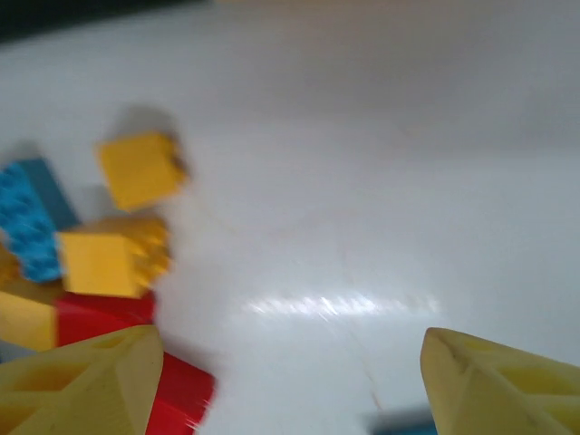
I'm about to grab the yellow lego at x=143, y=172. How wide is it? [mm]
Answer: 34 millimeters
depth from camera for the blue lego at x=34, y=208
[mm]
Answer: 187 millimeters
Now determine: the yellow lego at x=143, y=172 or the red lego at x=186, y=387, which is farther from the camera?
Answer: The red lego
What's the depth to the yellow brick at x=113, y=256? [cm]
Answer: 16.9 centimeters
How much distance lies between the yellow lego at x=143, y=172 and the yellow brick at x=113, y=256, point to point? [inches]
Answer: 1.7 inches
